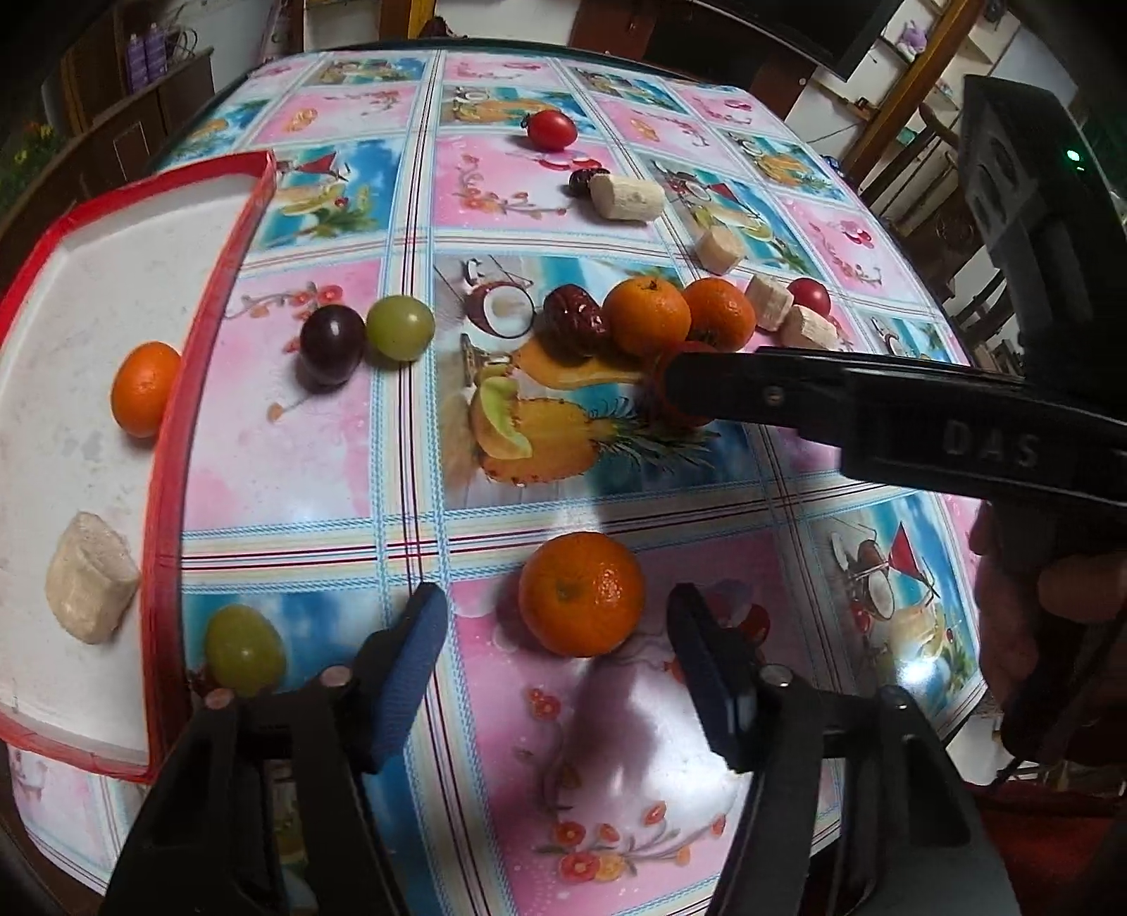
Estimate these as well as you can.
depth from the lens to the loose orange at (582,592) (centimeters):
10.7
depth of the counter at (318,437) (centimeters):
13.5
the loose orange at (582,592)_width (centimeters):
3.5
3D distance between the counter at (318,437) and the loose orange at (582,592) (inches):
4.1
